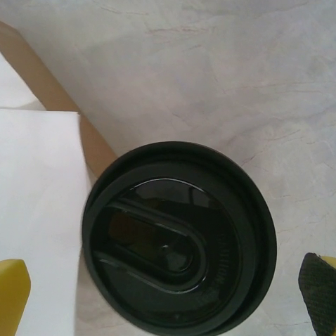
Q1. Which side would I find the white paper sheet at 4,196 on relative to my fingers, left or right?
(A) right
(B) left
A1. B

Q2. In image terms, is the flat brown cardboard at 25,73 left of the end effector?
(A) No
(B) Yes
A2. B

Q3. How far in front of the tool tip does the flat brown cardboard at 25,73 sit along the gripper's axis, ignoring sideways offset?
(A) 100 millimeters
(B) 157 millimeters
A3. B

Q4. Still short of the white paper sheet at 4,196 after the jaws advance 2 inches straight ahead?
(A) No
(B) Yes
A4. B

